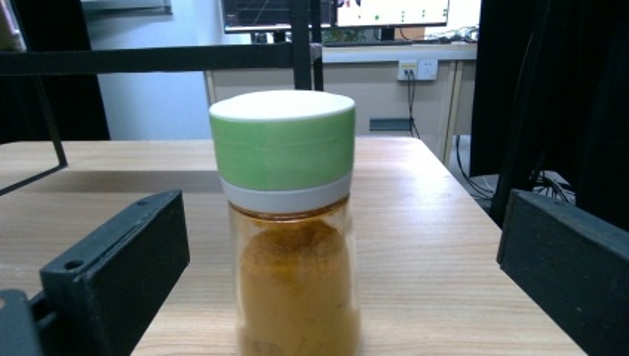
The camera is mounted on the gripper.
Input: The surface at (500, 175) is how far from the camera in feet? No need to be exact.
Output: 4
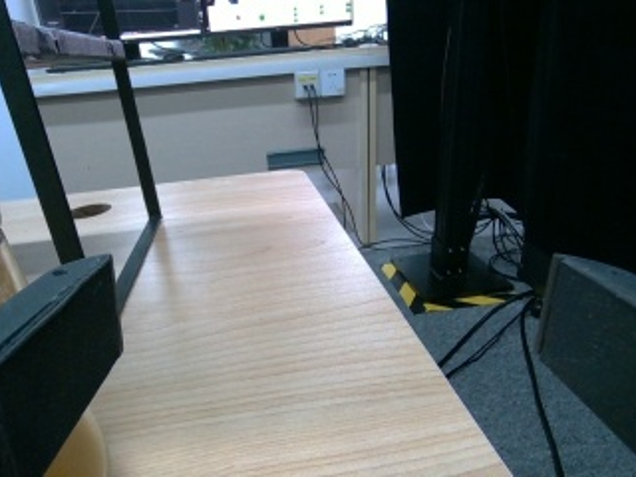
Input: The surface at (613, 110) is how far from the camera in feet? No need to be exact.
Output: 3
